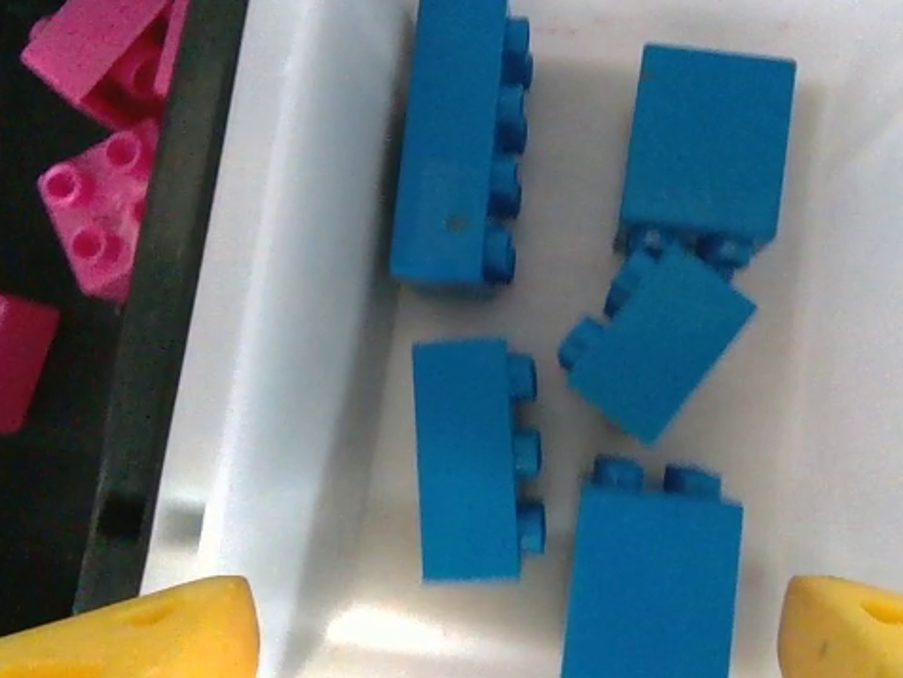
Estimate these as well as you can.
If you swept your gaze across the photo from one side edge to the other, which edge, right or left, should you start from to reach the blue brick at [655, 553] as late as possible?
left
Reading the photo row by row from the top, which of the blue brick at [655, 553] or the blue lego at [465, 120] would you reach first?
the blue lego
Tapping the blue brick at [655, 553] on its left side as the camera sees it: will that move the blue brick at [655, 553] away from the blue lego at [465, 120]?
yes
